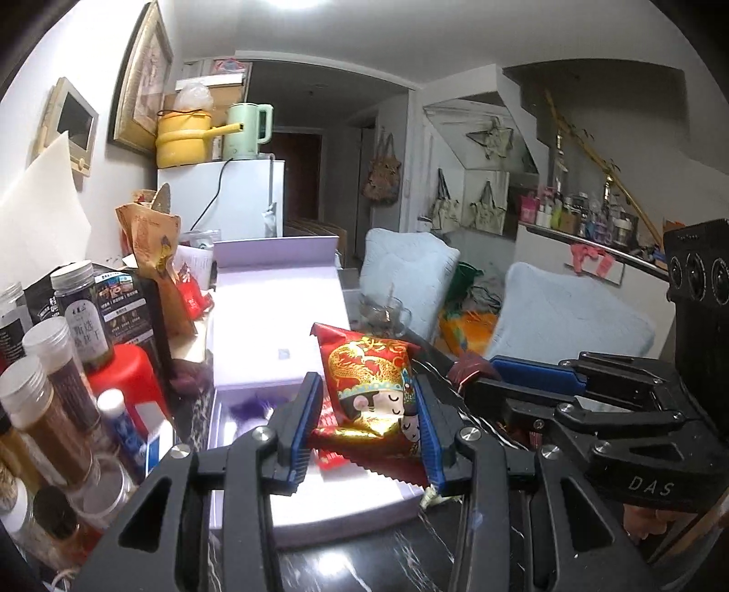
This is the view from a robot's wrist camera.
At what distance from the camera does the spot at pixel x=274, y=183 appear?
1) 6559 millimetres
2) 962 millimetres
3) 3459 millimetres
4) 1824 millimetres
2) 962 millimetres
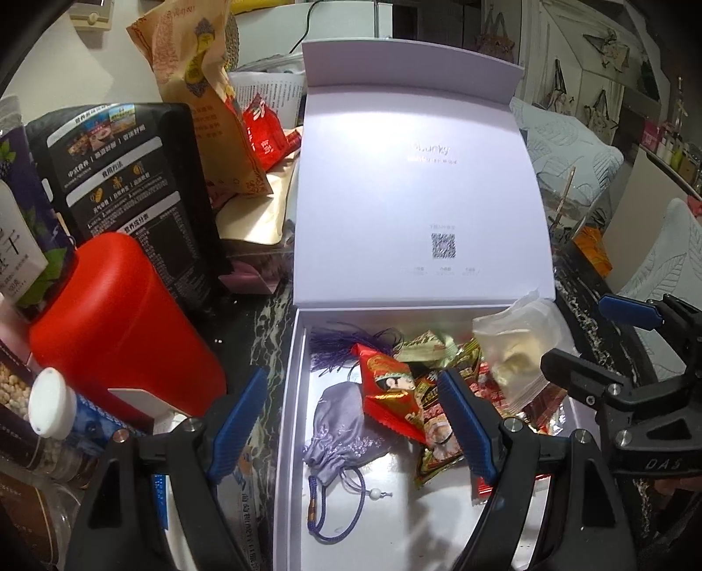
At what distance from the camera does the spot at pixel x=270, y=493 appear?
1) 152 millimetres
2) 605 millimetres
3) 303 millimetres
1) 152 millimetres
